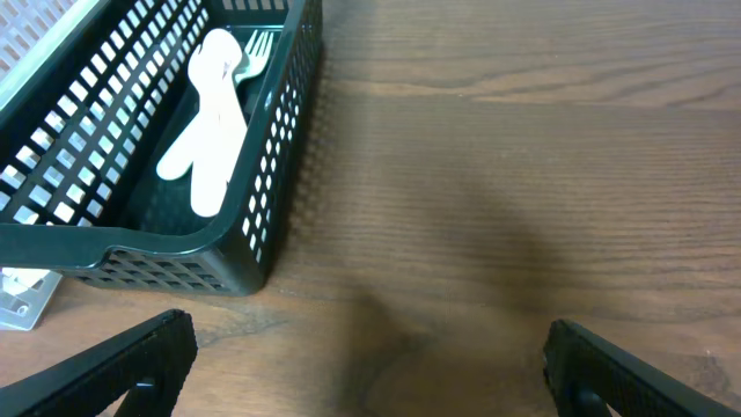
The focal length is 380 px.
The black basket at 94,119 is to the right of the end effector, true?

No.

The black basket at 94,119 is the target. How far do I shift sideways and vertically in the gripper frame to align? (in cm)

left by 16.2 / up by 2.7

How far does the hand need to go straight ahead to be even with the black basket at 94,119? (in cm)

14.9

